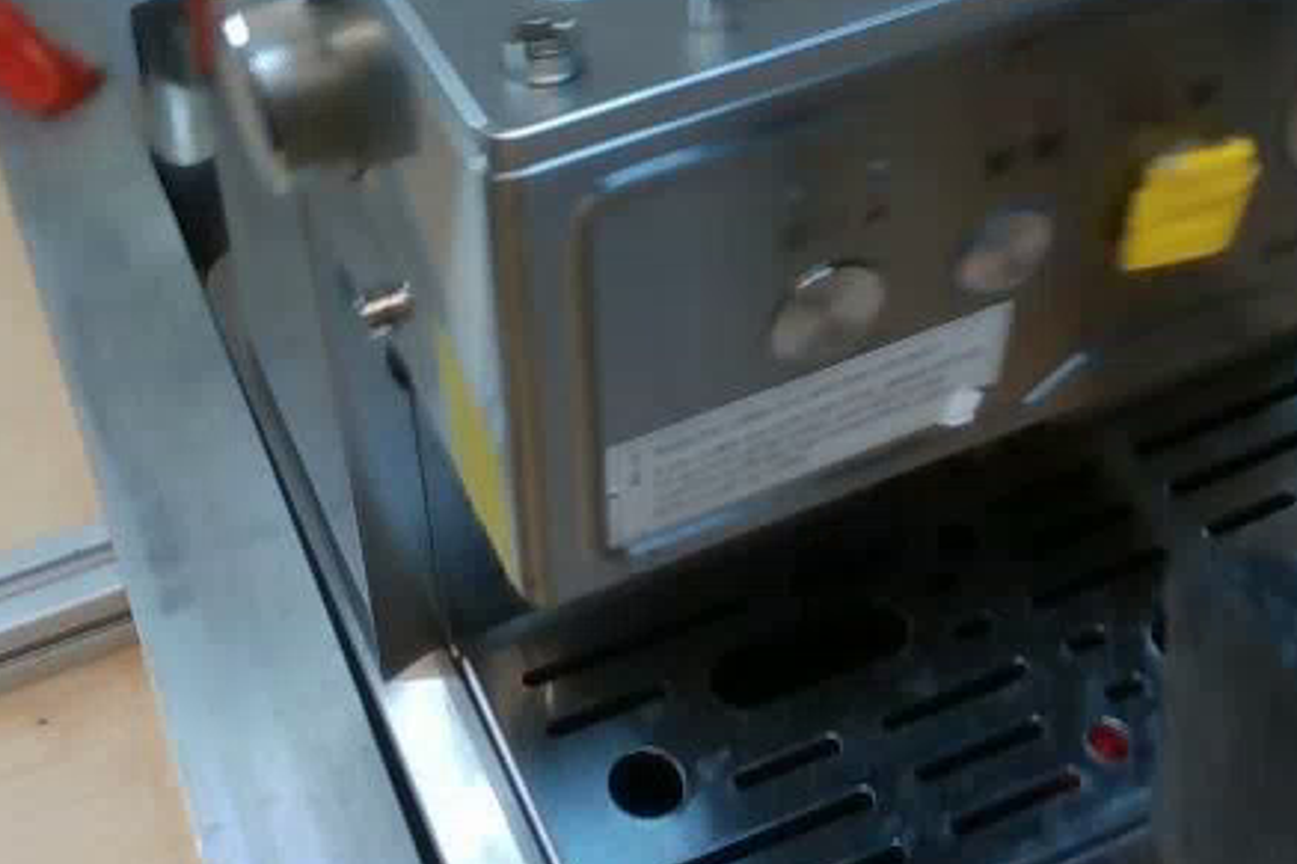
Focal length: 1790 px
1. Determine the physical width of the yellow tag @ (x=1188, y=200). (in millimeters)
19 millimeters
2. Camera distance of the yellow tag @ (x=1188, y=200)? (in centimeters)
26.7 centimeters
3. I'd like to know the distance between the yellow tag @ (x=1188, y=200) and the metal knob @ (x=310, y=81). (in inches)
5.3 inches
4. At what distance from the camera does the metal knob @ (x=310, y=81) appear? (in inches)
11.3 inches
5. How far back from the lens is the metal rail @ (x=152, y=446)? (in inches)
21.0 inches
